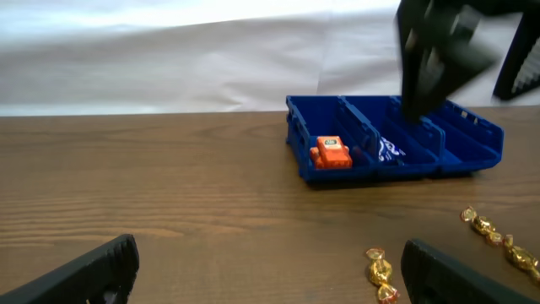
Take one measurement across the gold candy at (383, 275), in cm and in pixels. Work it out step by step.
True size ~ 2.3 cm
Endpoints: (369, 279), (391, 273)
Size in pixels = sqrt((391 - 369)**2 + (279 - 273)**2) = 23 px
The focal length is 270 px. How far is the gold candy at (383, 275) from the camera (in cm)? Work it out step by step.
Distance = focal length * true size / size in pixels = 270 * 2.3 / 23 = 27.0 cm
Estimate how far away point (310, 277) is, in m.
0.27
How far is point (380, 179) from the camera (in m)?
0.42
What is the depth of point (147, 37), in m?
0.52
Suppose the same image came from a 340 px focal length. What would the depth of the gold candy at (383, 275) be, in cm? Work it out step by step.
Distance = focal length * true size / size in pixels = 340 * 2.3 / 23 = 34.0 cm
